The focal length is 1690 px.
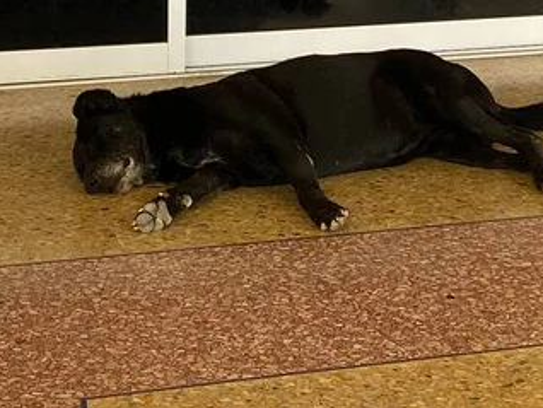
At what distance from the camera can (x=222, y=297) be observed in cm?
322

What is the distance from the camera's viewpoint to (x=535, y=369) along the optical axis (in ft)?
9.52

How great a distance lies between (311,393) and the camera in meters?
2.81

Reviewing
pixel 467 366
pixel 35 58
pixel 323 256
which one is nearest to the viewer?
pixel 467 366

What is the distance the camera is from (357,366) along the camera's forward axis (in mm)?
2923

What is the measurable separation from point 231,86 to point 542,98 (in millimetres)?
1104

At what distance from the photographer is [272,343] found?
3018mm

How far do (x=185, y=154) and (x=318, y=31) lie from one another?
116 cm

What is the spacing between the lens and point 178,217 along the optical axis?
144 inches

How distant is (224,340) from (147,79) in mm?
1773

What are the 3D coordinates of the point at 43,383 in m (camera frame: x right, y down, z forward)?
(-0.38, 0.30, 2.86)

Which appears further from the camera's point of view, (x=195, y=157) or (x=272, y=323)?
(x=195, y=157)

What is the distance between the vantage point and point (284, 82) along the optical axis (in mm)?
3873

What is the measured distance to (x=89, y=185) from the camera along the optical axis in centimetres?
378

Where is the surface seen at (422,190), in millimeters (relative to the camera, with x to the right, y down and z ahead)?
(346, -31, 3872)

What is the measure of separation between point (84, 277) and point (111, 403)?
58cm

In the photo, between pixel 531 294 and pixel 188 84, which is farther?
pixel 188 84

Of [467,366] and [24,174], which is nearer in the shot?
[467,366]

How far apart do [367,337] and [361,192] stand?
853 millimetres

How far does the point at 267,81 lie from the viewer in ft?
12.7

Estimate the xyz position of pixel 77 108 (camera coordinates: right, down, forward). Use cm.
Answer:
(-43, -21, 378)

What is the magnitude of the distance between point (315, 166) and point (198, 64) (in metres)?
1.01

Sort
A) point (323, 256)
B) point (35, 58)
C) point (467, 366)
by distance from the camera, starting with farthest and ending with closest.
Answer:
point (35, 58) → point (323, 256) → point (467, 366)
